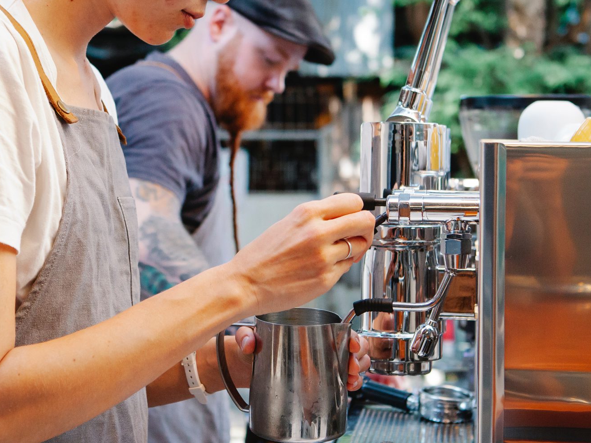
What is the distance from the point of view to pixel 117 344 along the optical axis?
2.39ft

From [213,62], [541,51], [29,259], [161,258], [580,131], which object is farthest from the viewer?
[541,51]

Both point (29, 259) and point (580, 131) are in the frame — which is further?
point (580, 131)

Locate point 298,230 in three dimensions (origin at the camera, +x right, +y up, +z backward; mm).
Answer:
(2, -8, -802)

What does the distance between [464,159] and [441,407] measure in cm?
485

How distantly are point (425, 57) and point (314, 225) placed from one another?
0.33 metres

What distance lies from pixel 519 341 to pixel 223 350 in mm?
339

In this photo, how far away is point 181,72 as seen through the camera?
183 cm

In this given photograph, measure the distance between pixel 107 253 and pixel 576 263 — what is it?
1.41 feet

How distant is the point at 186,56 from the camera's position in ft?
6.54

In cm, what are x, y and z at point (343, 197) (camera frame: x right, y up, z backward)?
(4, 2, -85)

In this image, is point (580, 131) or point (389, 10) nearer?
point (580, 131)

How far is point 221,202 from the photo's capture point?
6.51 feet

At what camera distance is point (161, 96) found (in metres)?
1.67

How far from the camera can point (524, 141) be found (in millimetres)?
827

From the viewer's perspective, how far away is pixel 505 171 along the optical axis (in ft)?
2.66

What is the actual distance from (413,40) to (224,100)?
4609 millimetres

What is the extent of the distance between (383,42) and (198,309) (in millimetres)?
5715

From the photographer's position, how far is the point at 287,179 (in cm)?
648

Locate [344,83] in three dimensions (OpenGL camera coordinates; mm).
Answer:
(353, 998, -6589)

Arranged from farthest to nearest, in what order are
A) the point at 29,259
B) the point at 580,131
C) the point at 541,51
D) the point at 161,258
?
the point at 541,51, the point at 161,258, the point at 580,131, the point at 29,259

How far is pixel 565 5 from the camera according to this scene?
5938mm

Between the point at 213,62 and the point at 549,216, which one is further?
the point at 213,62
